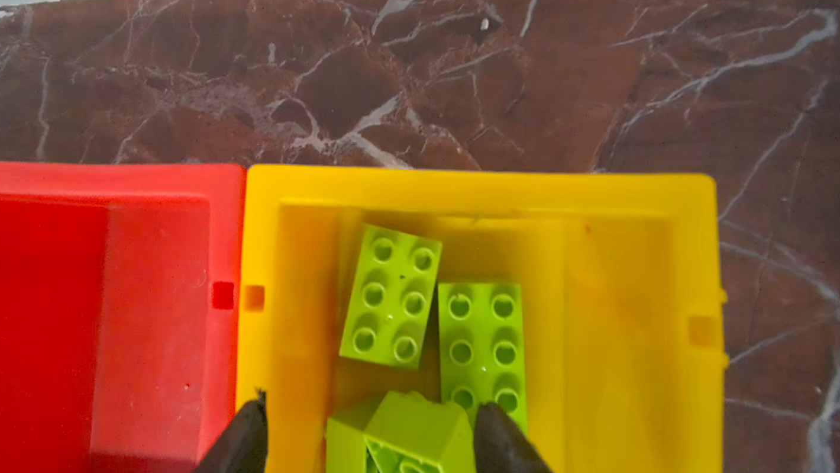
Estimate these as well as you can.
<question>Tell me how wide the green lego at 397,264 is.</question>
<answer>2.8cm</answer>
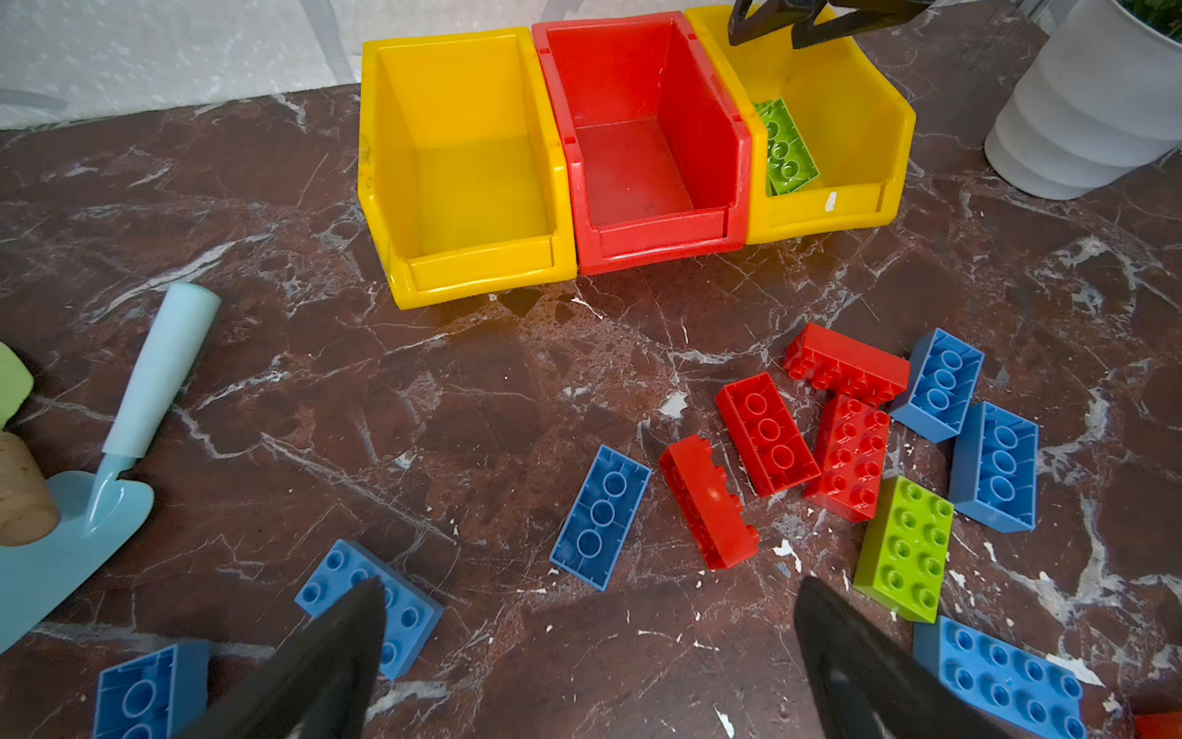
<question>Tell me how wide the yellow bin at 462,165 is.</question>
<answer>12.0cm</answer>
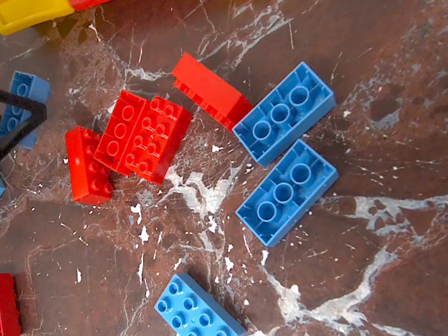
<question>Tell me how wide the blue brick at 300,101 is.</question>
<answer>3.7cm</answer>
